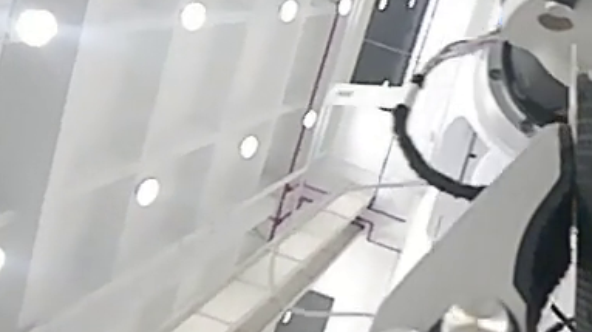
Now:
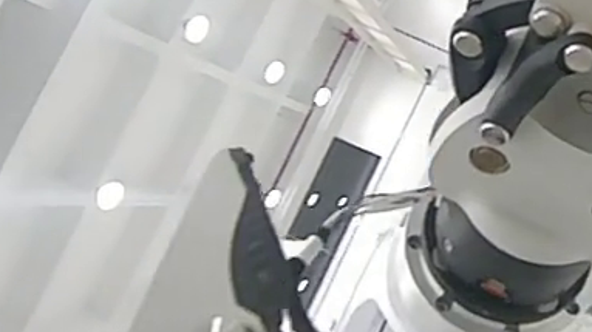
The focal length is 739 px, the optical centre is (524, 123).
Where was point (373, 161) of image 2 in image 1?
out of view
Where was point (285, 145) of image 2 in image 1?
out of view
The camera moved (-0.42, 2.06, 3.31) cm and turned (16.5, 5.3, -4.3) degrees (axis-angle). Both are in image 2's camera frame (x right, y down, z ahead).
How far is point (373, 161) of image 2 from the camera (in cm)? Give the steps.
Same point in image 1: out of view, so can't triangulate
Depth ≈ 636.3 cm
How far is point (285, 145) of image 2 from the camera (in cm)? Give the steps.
Same point in image 1: out of view, so can't triangulate
Depth ≈ 646.4 cm
